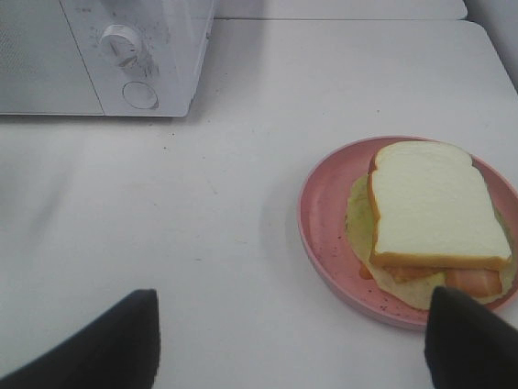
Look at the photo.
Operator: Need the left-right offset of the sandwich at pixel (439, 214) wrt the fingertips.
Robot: Right 12.8 centimeters
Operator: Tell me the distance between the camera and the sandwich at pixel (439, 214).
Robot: 38.5 centimeters
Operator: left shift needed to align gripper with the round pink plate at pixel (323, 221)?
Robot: No
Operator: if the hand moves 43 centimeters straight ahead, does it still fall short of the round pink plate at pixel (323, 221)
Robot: No
